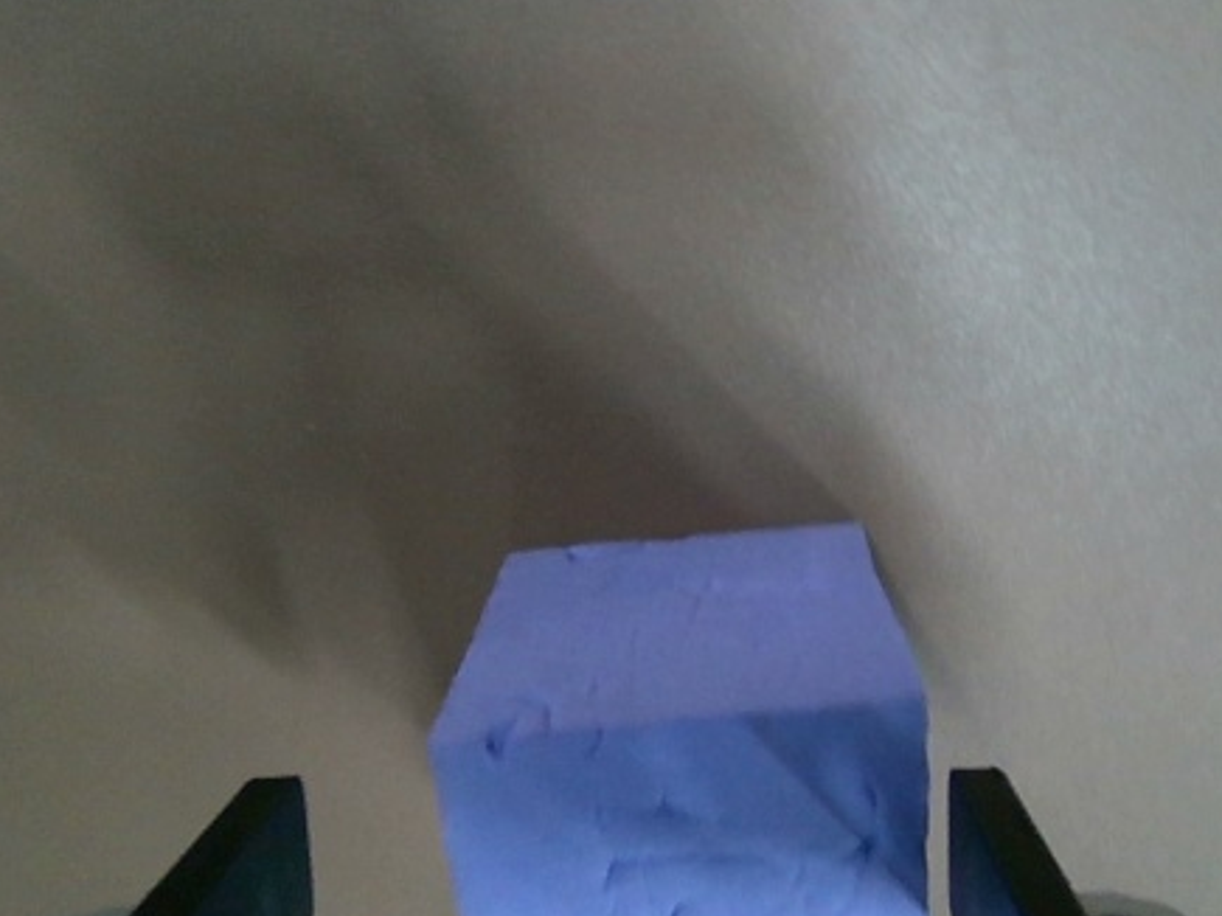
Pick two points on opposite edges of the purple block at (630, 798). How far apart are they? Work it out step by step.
Actual size ≈ 5.8 cm
Opposite edges: (443, 804), (926, 790)
Apparent size = √((926 − 443)² + (804 − 790)²) = 483 px
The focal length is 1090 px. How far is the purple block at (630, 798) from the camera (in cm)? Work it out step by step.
Depth = focal length × actual size / apparent size = 1090 × 5.8 / 483 = 13.1 cm
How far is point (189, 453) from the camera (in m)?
0.18
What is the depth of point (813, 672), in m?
0.13
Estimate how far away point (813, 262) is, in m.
0.17
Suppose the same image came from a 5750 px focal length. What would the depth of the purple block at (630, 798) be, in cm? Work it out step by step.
Depth = focal length × actual size / apparent size = 5750 × 5.8 / 483 = 69.0 cm
